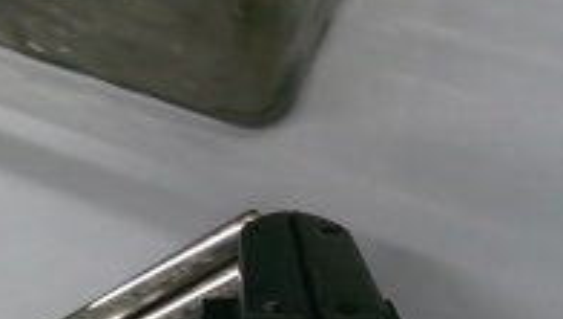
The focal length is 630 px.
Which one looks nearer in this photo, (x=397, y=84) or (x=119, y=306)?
(x=119, y=306)

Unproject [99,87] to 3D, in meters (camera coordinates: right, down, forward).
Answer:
(-0.043, -0.017, 0.146)

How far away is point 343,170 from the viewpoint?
132 millimetres

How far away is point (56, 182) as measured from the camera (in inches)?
5.23

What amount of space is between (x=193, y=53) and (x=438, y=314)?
0.223 ft

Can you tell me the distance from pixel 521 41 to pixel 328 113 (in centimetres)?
4.8

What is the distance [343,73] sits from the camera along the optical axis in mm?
147

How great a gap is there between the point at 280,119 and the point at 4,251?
6.6 centimetres

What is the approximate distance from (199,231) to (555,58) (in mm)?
88

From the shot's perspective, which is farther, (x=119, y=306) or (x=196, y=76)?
(x=196, y=76)

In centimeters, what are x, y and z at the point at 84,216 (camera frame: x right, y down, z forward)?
(-4.2, 1.2, 12.8)

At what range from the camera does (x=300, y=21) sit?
126 millimetres

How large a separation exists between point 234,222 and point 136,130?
1.28 inches

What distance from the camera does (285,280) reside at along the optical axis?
78 millimetres

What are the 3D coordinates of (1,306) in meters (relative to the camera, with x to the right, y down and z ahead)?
(-0.056, 0.029, 0.118)

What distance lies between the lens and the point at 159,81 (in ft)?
0.447

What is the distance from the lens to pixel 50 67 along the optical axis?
15.0 centimetres

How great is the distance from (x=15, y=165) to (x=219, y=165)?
4.6 cm

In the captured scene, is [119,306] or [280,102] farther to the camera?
[280,102]

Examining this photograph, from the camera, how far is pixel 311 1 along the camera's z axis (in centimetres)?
13.0

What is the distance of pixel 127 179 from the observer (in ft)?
0.435
